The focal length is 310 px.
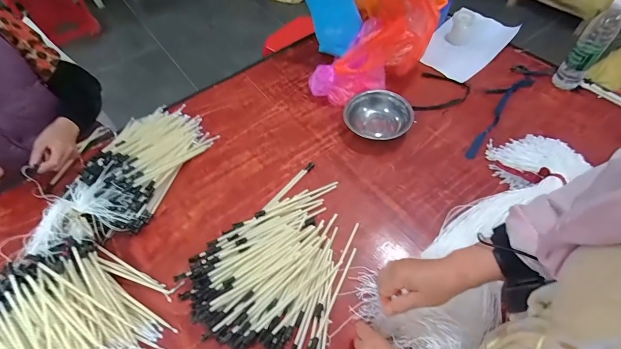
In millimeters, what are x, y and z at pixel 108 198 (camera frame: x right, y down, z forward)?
(-428, 51, 659)

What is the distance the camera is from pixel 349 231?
63.6 centimetres

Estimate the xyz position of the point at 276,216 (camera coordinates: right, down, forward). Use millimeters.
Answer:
(-70, 88, 646)

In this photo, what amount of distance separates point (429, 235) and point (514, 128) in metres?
0.367

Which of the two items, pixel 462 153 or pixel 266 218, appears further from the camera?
pixel 462 153

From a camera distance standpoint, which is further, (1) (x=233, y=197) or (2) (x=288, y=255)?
(1) (x=233, y=197)

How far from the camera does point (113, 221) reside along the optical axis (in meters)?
0.647

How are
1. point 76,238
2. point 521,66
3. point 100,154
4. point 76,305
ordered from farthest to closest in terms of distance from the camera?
point 521,66 → point 100,154 → point 76,238 → point 76,305

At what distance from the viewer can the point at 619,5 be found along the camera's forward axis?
2.174 feet

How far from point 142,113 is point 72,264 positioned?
7.495 ft

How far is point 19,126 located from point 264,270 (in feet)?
2.204

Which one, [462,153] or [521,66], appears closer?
[462,153]

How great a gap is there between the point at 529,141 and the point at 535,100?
17.5 centimetres

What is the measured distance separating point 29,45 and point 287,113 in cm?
64.9

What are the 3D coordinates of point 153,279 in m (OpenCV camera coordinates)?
(-0.308, 0.208, 0.610)

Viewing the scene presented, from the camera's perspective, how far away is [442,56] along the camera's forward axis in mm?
1048

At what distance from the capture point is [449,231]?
0.614 meters

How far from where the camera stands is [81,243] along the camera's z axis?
597 mm

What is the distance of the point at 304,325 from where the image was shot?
1.770ft

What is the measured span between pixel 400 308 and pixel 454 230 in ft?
0.780

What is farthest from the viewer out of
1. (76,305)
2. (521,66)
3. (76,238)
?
(521,66)

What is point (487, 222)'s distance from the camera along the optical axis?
585 mm

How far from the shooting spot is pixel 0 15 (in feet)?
2.290
